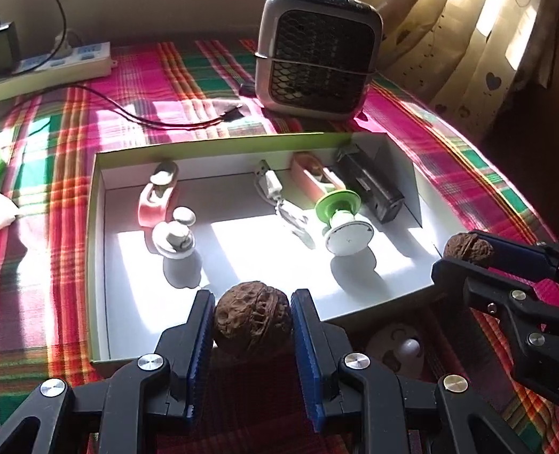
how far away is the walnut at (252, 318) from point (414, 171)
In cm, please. 20.4
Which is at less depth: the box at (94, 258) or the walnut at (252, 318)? walnut
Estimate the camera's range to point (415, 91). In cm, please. 69.8
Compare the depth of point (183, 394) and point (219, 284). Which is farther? point (219, 284)
